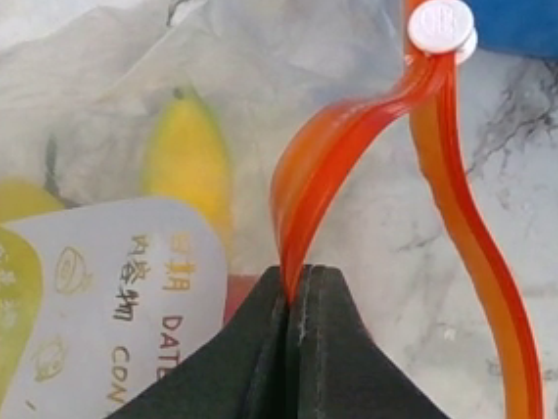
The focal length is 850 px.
From the camera, how far is the spot at (x=511, y=122), in millimeters? 438 mm
depth of the spot at (x=224, y=20)
Report lengths in millimeters. 405 mm
How far off is the spot at (x=26, y=100) from whoever took this picture, in millimeters? 356 mm
How far away does the spot at (x=412, y=316) sit from the point where this was shot, in millimeters? 391 mm
What is the depth value of the spot at (x=136, y=79), in millimeters? 376 mm
Please tell me the depth of the spot at (x=253, y=49) as seen from the camera. Report lengths in millimeters. 404 mm
depth of the spot at (x=108, y=85)
Report lengths in millimeters. 372 mm
